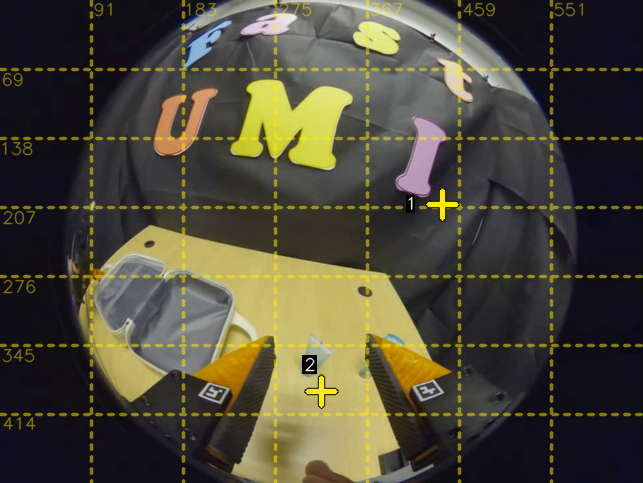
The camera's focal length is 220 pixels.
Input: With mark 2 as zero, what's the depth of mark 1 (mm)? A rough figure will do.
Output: Approximately 405 millimetres.
